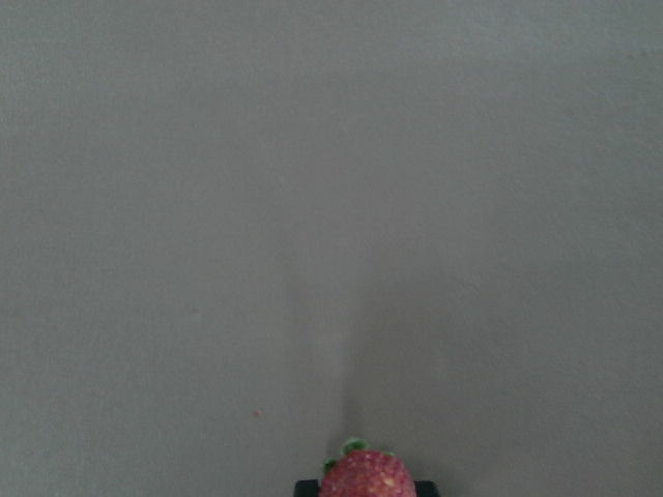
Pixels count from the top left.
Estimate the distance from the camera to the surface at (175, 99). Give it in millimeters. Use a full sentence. The surface at (175, 99) sits 167 millimetres from the camera.
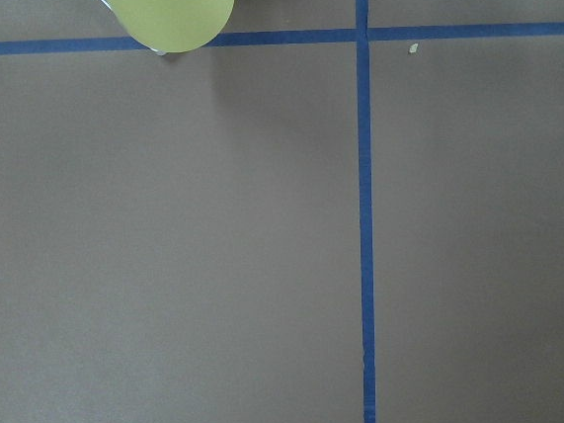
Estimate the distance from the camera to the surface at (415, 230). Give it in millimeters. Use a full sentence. The surface at (415, 230) sits 370 millimetres from the camera.
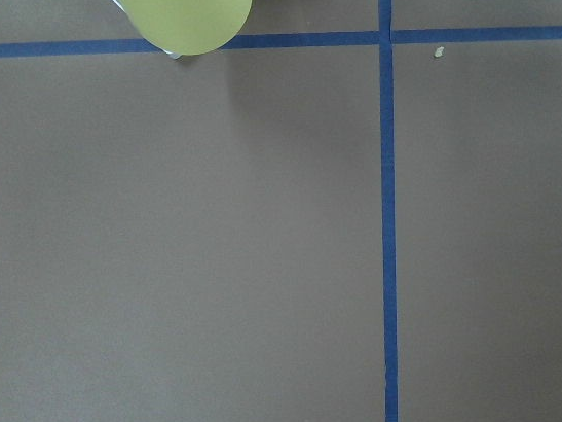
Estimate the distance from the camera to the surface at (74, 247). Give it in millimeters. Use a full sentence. The surface at (74, 247) sits 374 millimetres from the camera.
